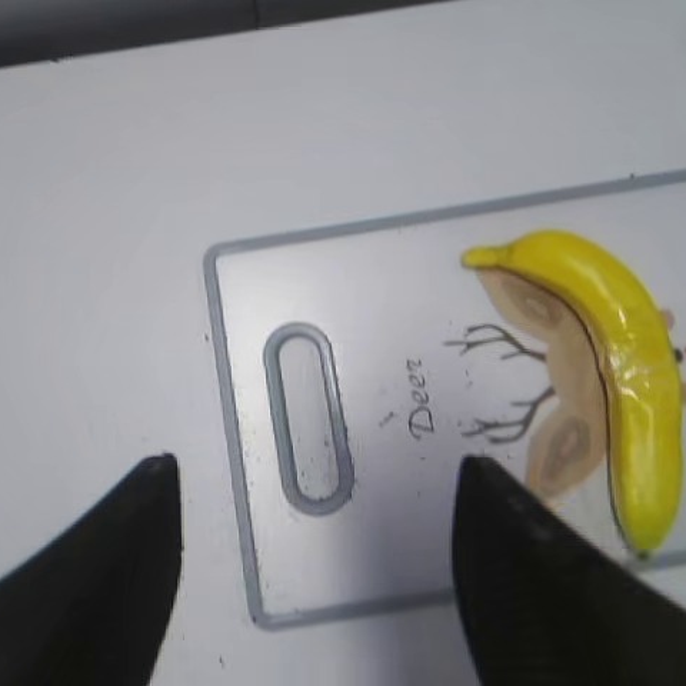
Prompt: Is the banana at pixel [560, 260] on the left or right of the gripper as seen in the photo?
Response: right

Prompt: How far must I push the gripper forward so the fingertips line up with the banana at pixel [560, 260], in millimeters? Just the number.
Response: 262

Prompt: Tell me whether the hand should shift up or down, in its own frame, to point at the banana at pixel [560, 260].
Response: down

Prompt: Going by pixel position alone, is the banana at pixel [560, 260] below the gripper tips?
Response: no

